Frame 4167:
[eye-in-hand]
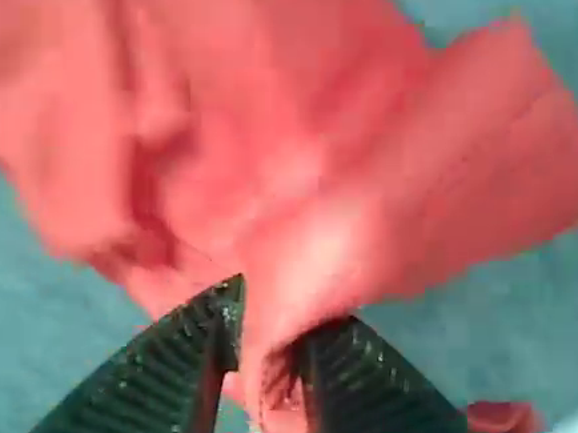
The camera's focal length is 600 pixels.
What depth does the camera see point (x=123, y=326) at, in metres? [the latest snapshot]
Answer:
0.242 m
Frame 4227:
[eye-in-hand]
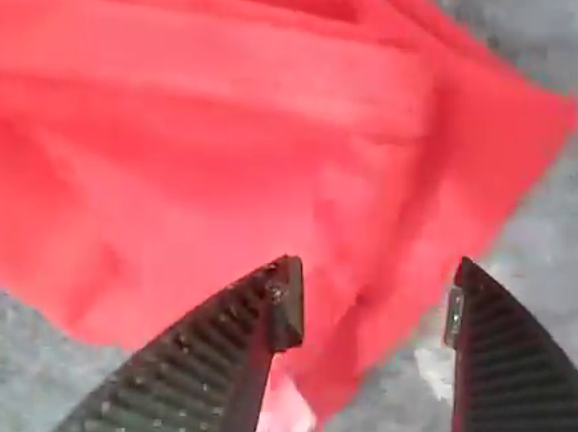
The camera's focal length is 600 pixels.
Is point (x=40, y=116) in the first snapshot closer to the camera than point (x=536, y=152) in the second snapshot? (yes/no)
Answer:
no
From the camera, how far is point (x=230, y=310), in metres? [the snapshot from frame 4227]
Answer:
0.115 m
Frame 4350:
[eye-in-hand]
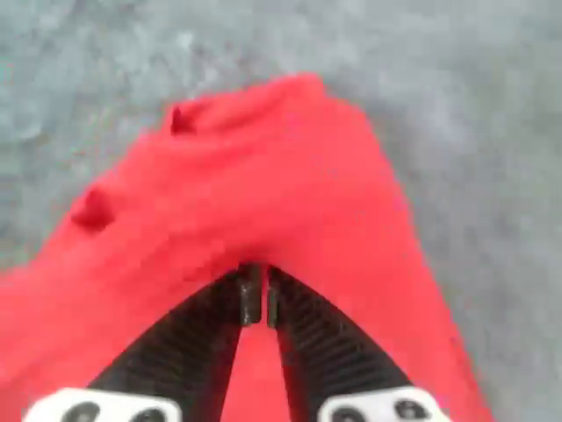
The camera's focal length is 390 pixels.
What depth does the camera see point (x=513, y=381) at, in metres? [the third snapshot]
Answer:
0.173 m
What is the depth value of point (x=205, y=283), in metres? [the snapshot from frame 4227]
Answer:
0.180 m
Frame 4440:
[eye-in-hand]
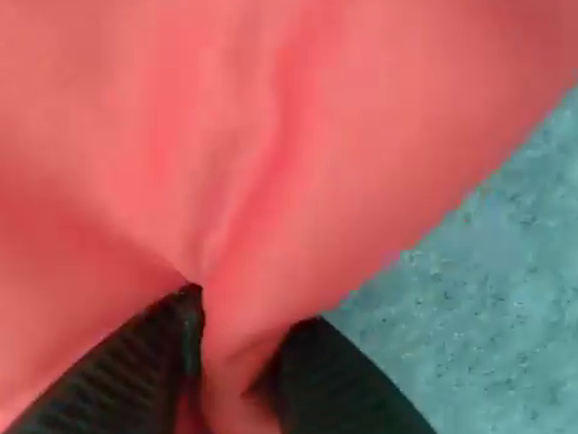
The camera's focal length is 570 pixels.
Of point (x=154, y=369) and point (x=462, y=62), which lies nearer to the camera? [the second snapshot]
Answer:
point (x=154, y=369)
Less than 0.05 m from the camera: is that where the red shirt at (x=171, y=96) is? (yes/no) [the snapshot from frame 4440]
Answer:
no
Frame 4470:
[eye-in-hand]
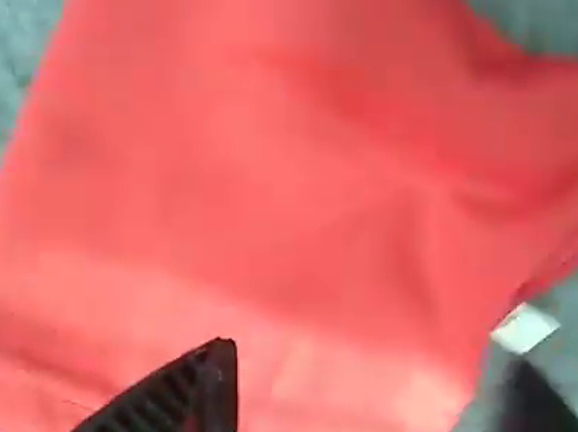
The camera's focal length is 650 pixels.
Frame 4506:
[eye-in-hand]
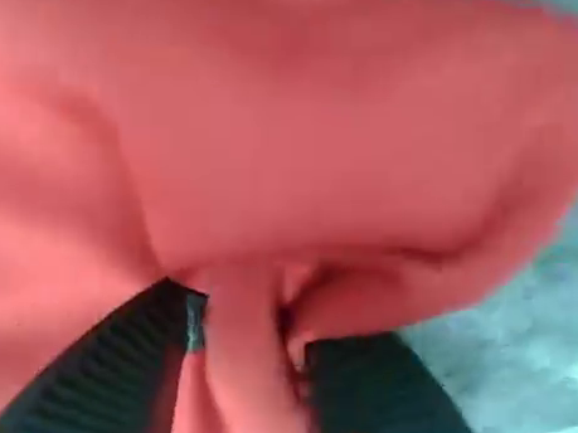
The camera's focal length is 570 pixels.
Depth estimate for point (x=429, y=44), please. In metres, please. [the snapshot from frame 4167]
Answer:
0.203 m
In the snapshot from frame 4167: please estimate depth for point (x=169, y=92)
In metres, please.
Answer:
0.194 m
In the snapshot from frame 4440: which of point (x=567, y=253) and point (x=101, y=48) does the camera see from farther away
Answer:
point (x=567, y=253)
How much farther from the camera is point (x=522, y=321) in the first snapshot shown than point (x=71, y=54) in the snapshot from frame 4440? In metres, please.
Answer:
0.135 m
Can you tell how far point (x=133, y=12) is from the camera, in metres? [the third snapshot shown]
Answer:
0.122 m
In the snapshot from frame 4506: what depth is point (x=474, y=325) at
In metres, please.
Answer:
0.130 m
